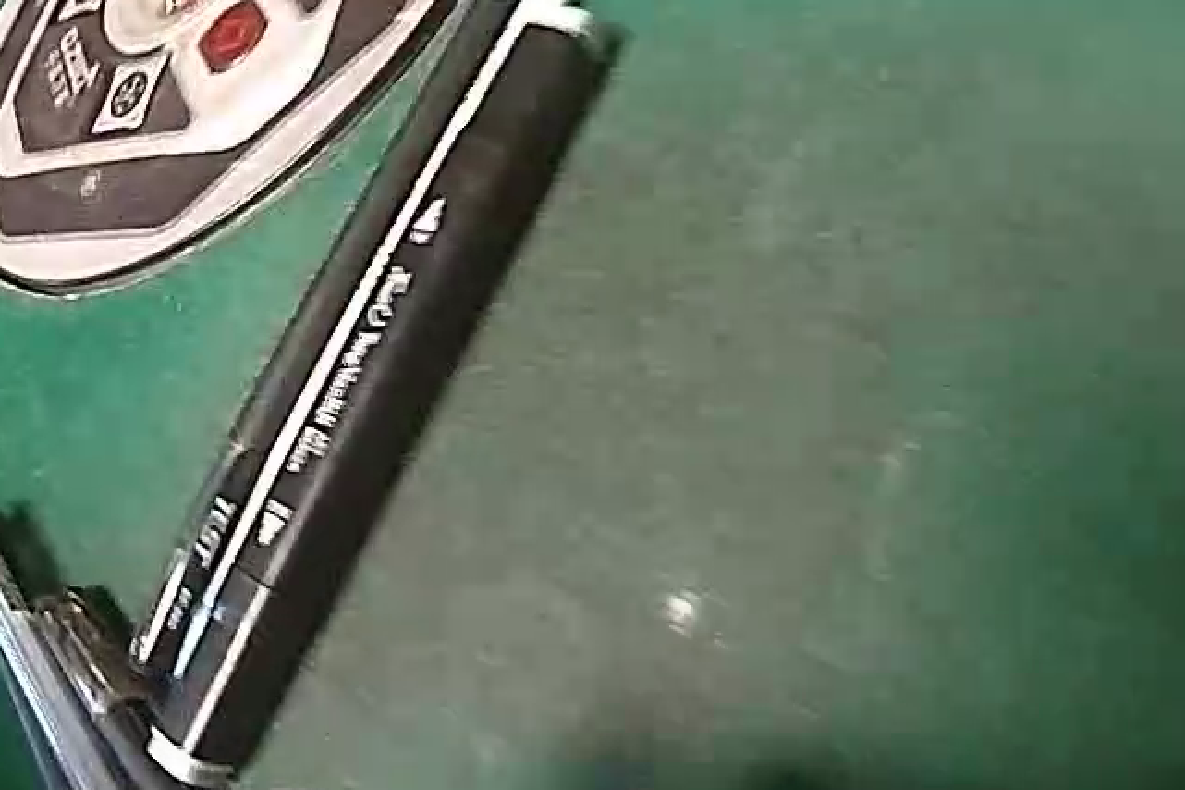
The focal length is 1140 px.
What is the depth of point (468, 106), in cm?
19.2
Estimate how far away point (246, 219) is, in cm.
23.0
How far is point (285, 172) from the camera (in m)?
0.229
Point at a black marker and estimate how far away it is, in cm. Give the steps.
Location: (431, 271)
Edges: (318, 352), (430, 410)
Apparent span = √((430 - 318)² + (410 - 352)²) = 126 px
True span ≈ 2.1 cm
Depth = focal length · true span / apparent span = 1140 · 2.1 / 126 = 19.0 cm
